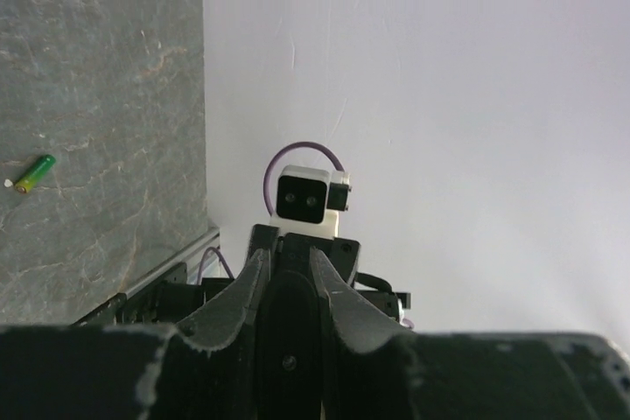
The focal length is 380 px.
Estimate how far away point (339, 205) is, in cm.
32.1
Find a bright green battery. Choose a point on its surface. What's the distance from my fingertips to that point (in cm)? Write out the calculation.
Where the fingertips would meet: at (288, 260), depth: about 14.9 cm
Bright green battery: at (37, 171), depth: about 31.8 cm
Ahead = object depth - fingertip depth = 31.8 - 14.9 = 16.9 cm
Right of the fingertips: about -21.7 cm
Down from the fingertips: about -5.3 cm
Distance = sqrt(ahead^2 + right^2 + down^2) = sqrt(16.9^2 + (-21.7)^2 + (-5.3)^2) = 28.0 cm
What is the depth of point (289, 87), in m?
0.77
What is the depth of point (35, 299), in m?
0.33
